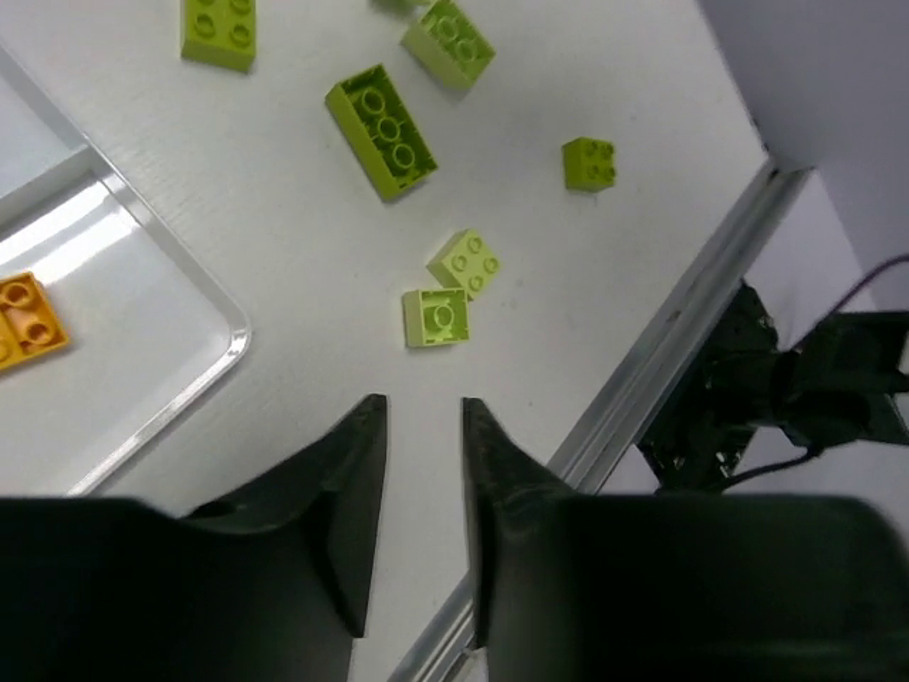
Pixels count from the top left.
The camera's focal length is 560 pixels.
The small lime brick at column 588, row 159 appears at a camera distance of 38.6 centimetres.
For the small lime brick at column 588, row 159, the width is 3.6 centimetres.
The small lime brick at column 588, row 159 lies at a distance from the tray at column 156, row 330 of about 29.4 centimetres.
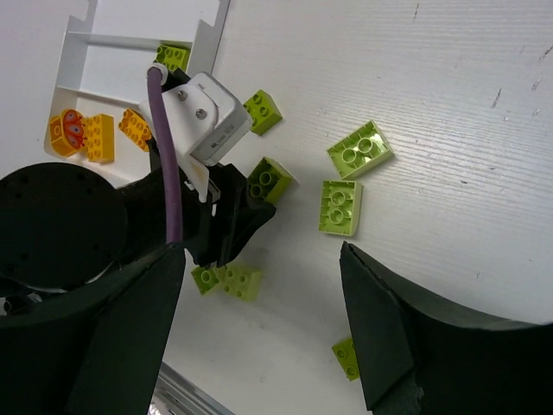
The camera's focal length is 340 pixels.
The small lime brick at column 365, row 147 appears at a camera distance of 29.6 centimetres.
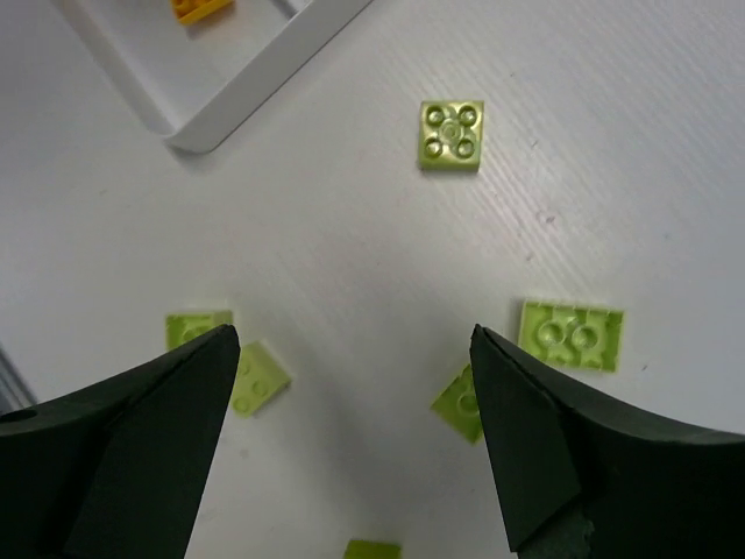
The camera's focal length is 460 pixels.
The small lime brick at column 562, row 334 appears at a camera distance of 22.5 centimetres.
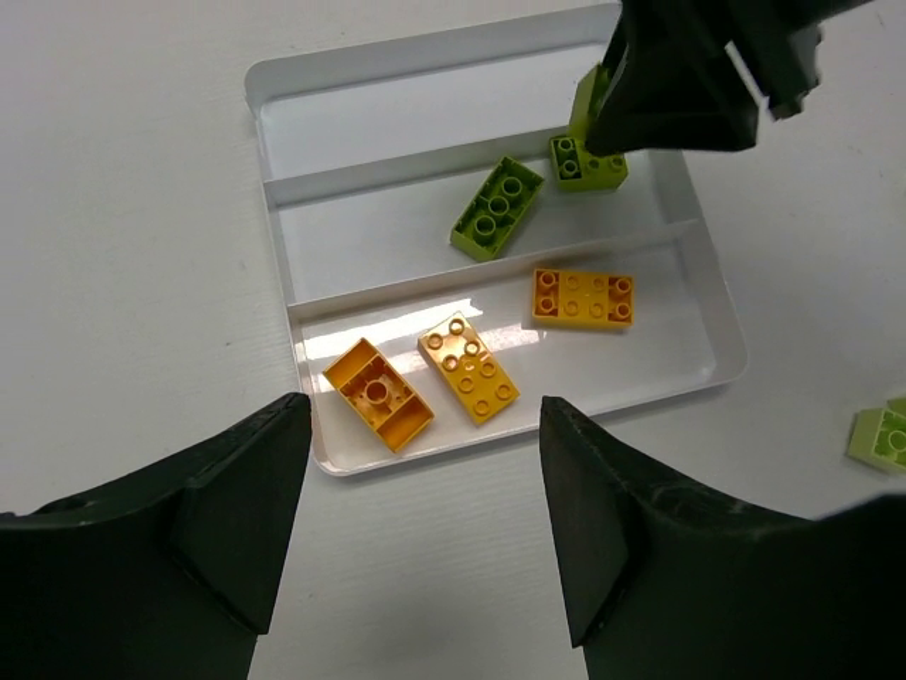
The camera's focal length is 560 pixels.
The white tray appears at a camera distance of 38.0 centimetres.
